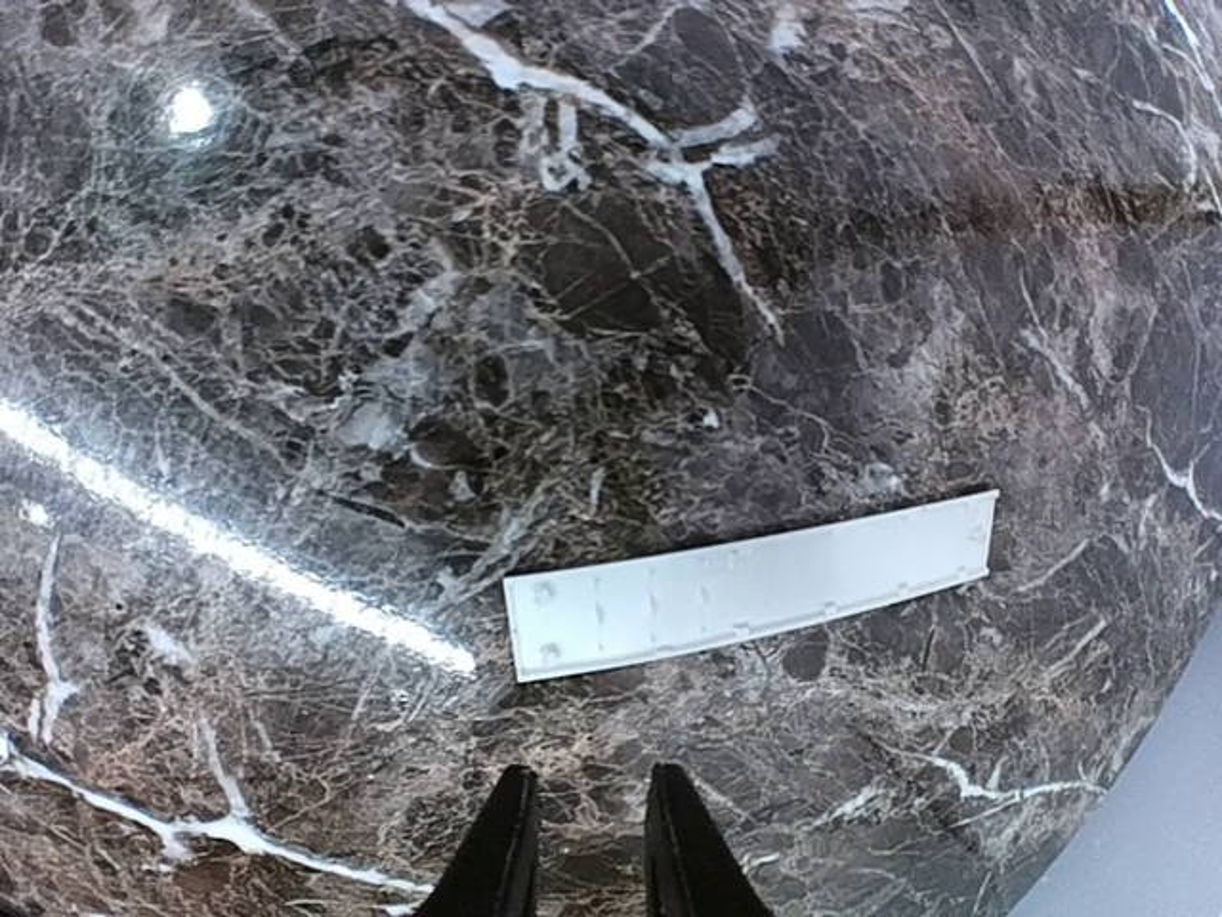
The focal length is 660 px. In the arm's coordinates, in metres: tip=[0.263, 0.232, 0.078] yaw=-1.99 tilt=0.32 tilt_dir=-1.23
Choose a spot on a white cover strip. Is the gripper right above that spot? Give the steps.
White cover strip: pixel (608, 616)
Spot straight below the gripper: (533, 620)
Error right in the picture ≈ 0.018 m
Error up in the picture ≈ -0.001 m
Picture right, in the arm's axes = (cos(yaw), sin(yaw)) = (cos(-1.99), sin(-1.99)) = (-0.407, -0.913)
Picture up, in the arm's axes = (-sin(yaw), cos(yaw)) = (0.913, -0.407)
Move = error right × picture right + error up × picture up = 0.018 × (-0.407, -0.913) + (-0.001) × (0.913, -0.407) = (-0.008, -0.016) m
Goal = tip + move = (0.263, 0.232) + (-0.008, -0.016) = (0.255, 0.216) m
Length of the move = √((-0.008)² + (-0.016)²) = 0.018 m
Lined up (within 0.02 m)? 0.018 < 0.02, so yes
